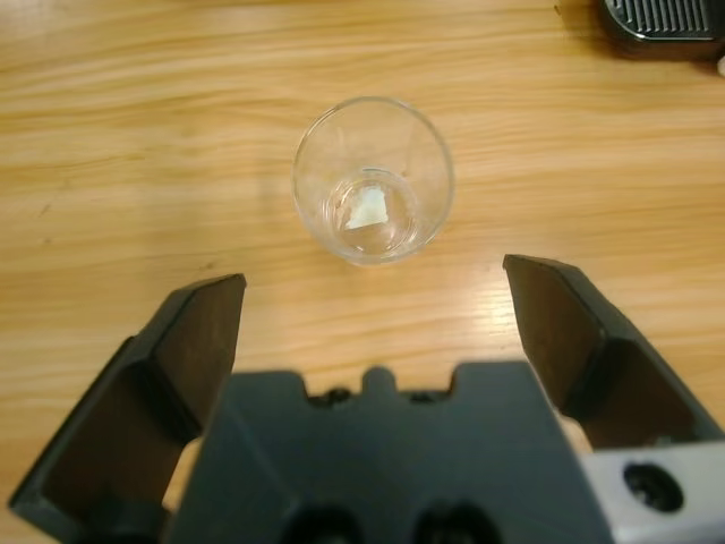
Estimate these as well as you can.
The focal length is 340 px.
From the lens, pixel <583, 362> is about 7.6 cm away.
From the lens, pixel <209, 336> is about 9.5 cm away.
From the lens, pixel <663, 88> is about 23.0 cm away.
